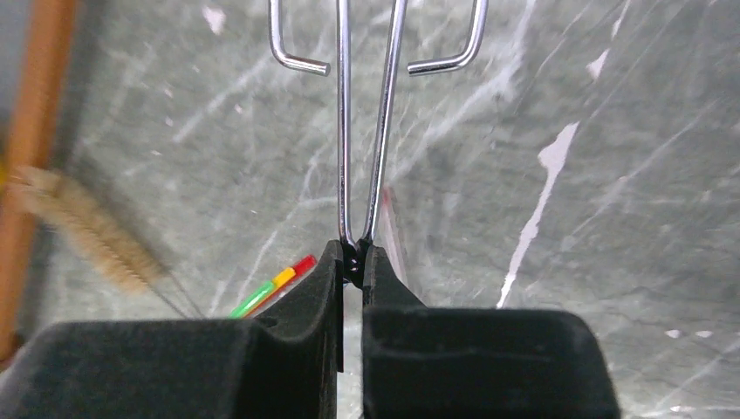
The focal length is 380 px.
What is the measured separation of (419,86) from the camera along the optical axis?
0.17 meters

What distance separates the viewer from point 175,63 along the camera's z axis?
0.20 meters

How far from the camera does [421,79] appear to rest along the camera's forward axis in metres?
0.17

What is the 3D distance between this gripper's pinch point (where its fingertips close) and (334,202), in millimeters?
50

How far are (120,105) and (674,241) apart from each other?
28.9cm

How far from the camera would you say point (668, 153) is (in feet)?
0.49

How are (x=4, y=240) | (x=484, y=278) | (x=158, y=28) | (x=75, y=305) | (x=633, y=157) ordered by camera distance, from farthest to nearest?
(x=75, y=305), (x=4, y=240), (x=158, y=28), (x=484, y=278), (x=633, y=157)

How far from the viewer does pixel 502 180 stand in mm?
168

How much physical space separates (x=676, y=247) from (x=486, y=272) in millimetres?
77

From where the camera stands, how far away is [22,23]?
0.740ft

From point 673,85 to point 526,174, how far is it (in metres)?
0.06

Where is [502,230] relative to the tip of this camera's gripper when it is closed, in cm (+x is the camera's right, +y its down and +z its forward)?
(6.3, -0.8, 2.3)

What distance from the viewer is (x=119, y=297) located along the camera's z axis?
0.812 feet

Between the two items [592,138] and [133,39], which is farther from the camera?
[133,39]

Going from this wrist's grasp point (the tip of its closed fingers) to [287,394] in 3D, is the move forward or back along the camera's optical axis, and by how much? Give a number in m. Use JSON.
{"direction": "back", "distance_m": 0.095}

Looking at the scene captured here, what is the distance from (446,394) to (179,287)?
0.24 m

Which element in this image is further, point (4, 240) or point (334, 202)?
point (4, 240)

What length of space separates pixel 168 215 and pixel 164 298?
0.182 feet

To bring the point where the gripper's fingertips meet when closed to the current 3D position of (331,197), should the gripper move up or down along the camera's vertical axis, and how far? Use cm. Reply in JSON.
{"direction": "up", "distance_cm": 2.4}

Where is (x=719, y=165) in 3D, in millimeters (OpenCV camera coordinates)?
(132, -16, 145)

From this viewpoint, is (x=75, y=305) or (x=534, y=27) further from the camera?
(x=75, y=305)

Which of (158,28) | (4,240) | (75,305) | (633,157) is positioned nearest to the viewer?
(633,157)

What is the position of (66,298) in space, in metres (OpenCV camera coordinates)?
(-0.217, 0.064, 0.262)

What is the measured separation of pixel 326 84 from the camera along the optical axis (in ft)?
0.60

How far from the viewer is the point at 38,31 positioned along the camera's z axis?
7.67 inches

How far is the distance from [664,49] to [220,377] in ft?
0.59

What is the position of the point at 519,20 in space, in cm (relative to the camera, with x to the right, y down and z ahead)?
(5.9, -7.7, 15.5)
